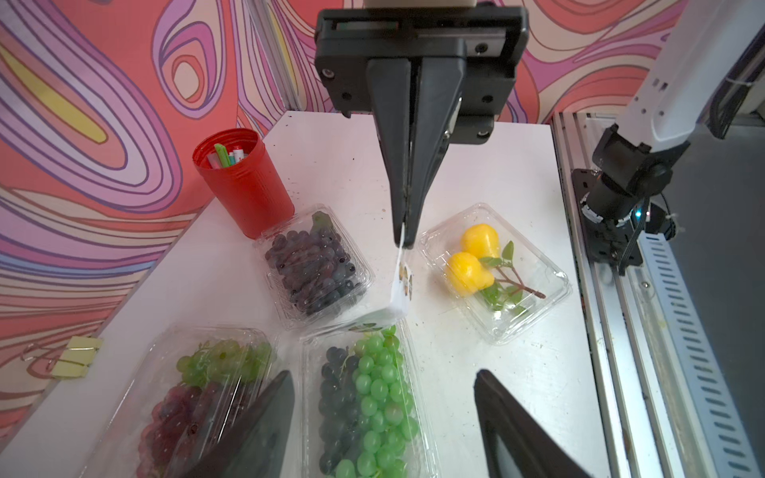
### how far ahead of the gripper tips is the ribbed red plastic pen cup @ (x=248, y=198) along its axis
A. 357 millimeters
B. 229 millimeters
A. 357 millimeters

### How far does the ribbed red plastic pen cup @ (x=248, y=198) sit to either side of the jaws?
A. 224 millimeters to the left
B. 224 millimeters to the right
A. 224 millimeters to the left

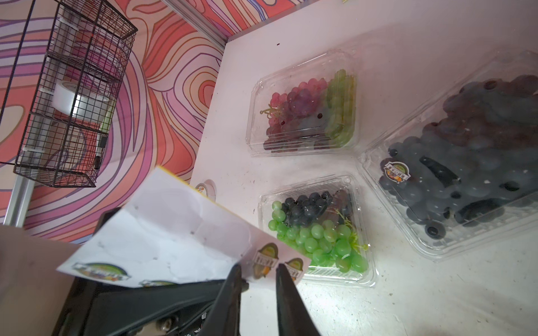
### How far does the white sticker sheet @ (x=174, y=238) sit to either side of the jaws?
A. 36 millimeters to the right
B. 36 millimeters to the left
B. 36 millimeters to the left

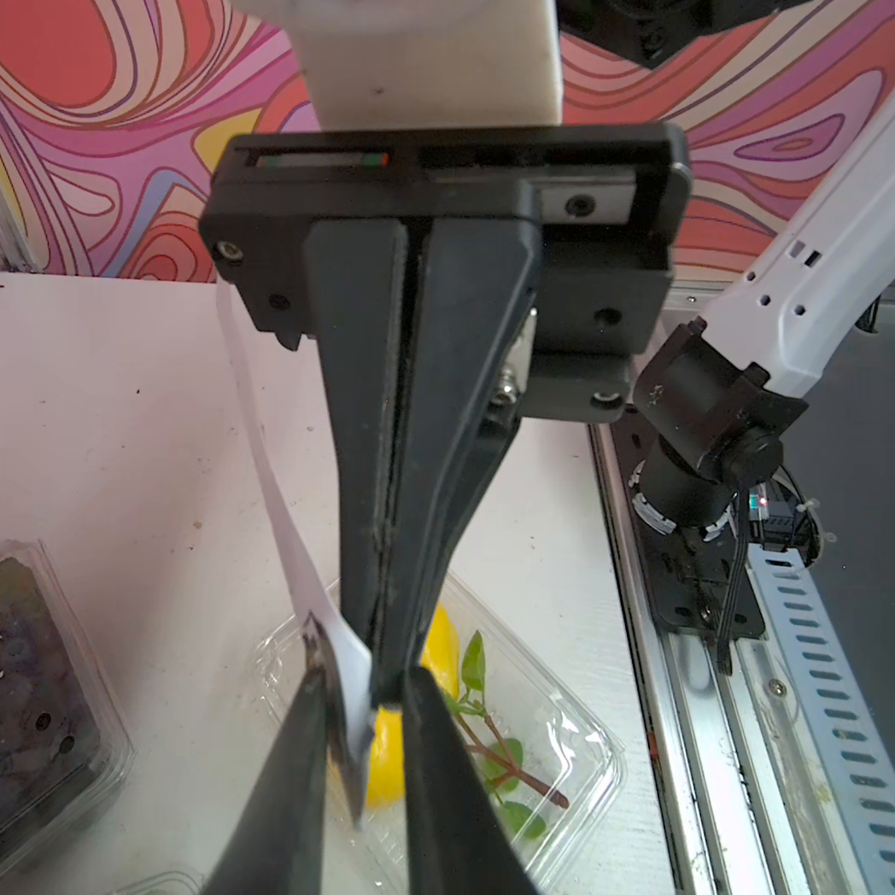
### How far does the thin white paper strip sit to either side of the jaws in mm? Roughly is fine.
3 millimeters to the left

